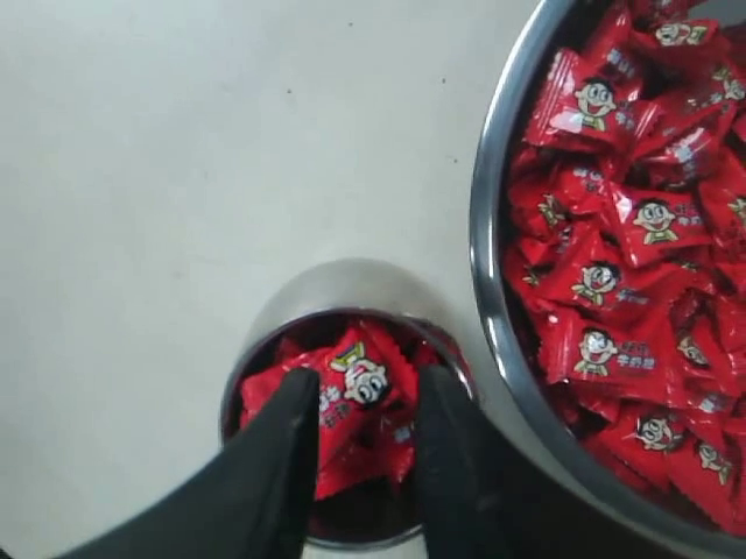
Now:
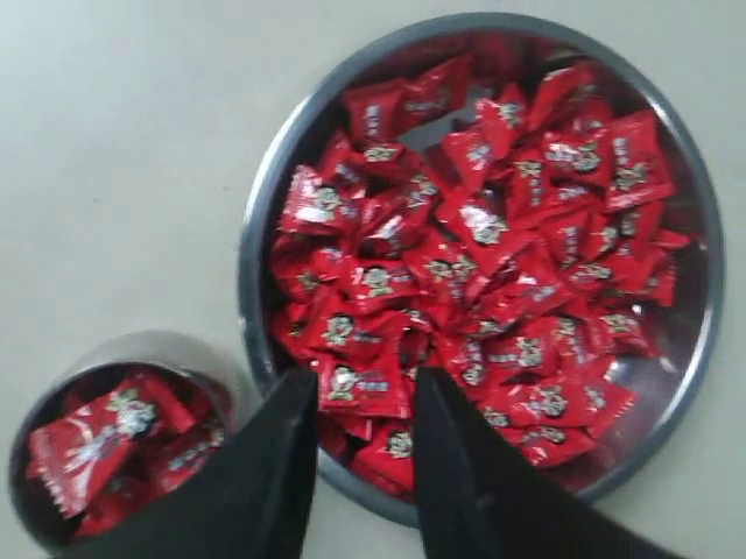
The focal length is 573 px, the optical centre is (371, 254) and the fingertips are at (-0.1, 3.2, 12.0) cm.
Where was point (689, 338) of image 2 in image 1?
out of view
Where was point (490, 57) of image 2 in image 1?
out of view
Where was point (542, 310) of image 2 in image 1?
out of view
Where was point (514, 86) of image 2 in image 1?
out of view
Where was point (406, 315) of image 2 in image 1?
[689, 270]
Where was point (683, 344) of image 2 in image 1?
out of view
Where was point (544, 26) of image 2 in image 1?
out of view
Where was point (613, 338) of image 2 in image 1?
out of view
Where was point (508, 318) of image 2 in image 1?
out of view
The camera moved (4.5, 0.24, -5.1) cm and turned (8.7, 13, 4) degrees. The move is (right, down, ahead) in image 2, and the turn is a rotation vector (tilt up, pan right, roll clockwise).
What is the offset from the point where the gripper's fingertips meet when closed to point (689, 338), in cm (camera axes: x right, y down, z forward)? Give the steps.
Same point in image 1: out of view, so can't triangulate
Depth ~ 28.7 cm
Right of the camera ~ 15.7 cm
Down from the camera ~ 4.1 cm
From the fingertips = (right, down, depth) - fingertips = (15.7, 4.1, 28.7) - (-0.1, 3.2, 12.0) = (15.8, 0.9, 16.7) cm
Is that point where the fingertips would close? no
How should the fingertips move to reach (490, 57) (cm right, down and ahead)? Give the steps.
Same point in image 1: out of view, so can't triangulate
Depth ~ 27.9 cm
Right of the camera = (x - centre x) * depth / focal length = (490 - 371) * 27.9 / 573 = 5.8 cm
Down from the camera = (y - centre y) * depth / focal length = (57 - 254) * 27.9 / 573 = -9.6 cm
From the fingertips = (right, down, depth) - fingertips = (5.8, -9.6, 27.9) - (-0.1, 3.2, 12.0) = (5.9, -12.8, 15.9) cm
Is that point where the fingertips would close? no
